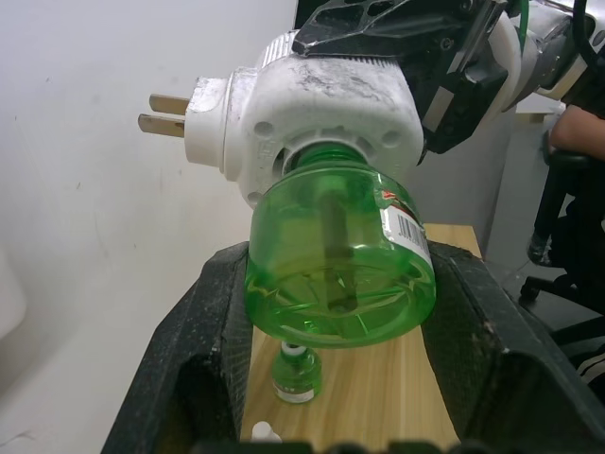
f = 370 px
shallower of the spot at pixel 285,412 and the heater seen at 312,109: The heater seen at 312,109.
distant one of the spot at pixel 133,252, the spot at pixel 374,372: The spot at pixel 374,372.
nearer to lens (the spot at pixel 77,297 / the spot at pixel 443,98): The spot at pixel 443,98.
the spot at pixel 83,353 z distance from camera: 24.1 centimetres.
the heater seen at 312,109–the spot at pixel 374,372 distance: 30.1 centimetres.
